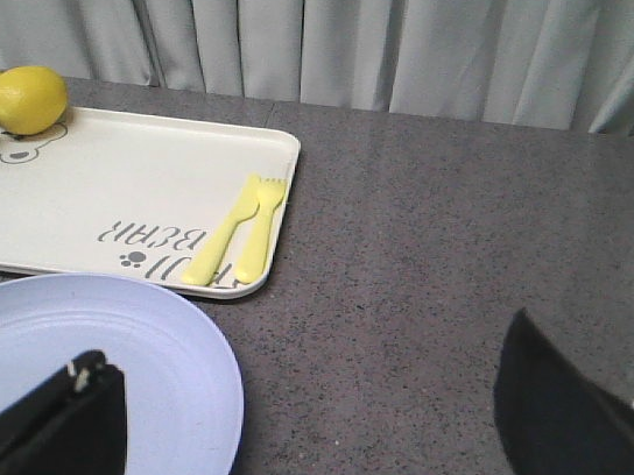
The camera is separated from point 422,71 by 676 mm.
Point 548,282 is at a depth of 469 mm.
Point 548,282 and point 578,18 sit about 328 mm from each other.
Seen from the camera, of point 585,261 and point 90,146 the further one is point 90,146.
The depth at point 483,79 is 681 mm.
In camera coordinates, point 594,196 has a depth of 584 mm.
distance from point 594,196 to point 422,71 is roughly 234 mm
The vector from point 585,261 to point 483,79 has a length of 278 mm.
